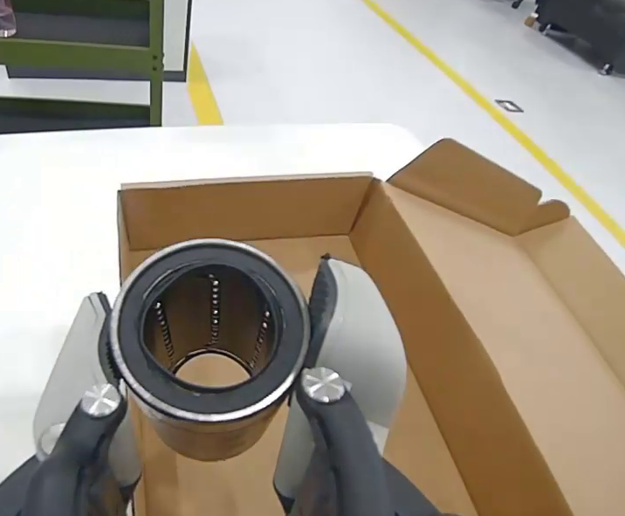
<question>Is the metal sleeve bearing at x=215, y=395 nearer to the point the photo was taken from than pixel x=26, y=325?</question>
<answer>Yes.</answer>
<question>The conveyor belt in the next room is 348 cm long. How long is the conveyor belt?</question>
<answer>The conveyor belt is 348 cm long.</answer>
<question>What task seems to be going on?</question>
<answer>Moving a cylindrical part into or out of a box</answer>
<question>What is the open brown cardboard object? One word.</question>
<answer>Box</answer>
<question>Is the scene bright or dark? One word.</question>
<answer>Bright</answer>
